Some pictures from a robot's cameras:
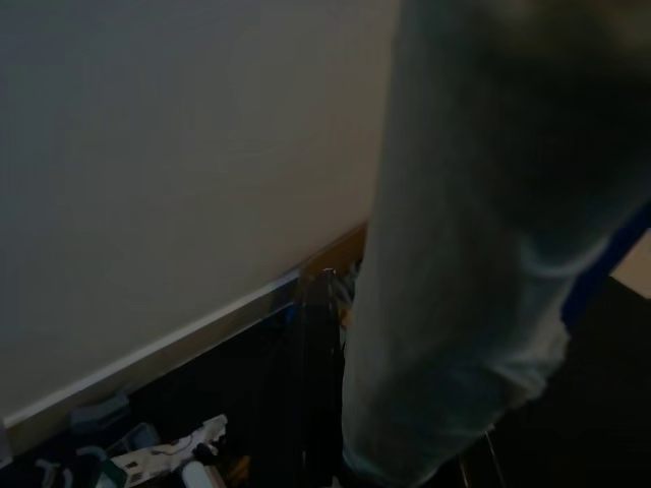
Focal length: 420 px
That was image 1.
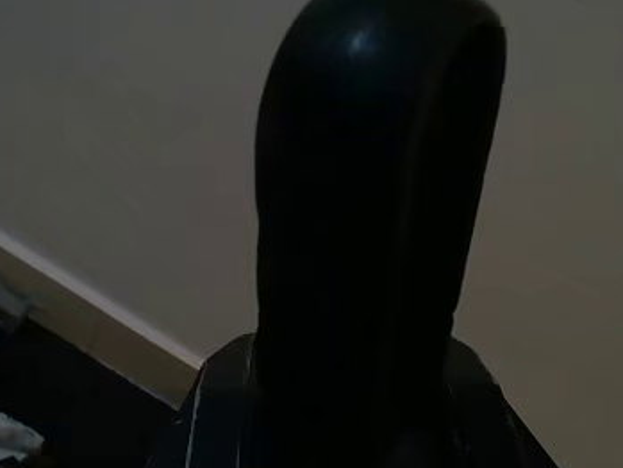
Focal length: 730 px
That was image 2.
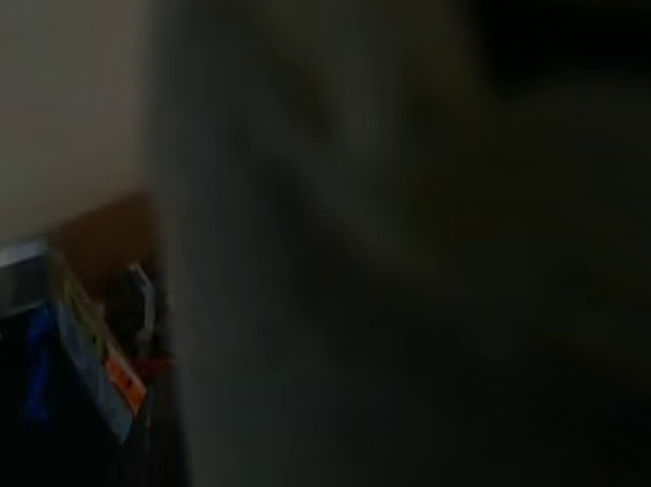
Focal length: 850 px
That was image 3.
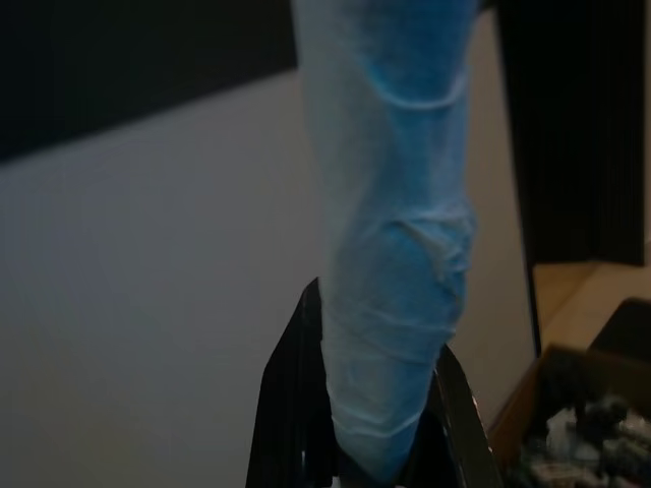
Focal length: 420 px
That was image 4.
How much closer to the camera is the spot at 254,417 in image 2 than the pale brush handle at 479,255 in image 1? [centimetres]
2.9 centimeters
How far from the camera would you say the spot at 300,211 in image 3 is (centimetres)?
About 6.2 centimeters
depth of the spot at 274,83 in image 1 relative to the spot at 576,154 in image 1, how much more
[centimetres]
About 39.9 centimeters
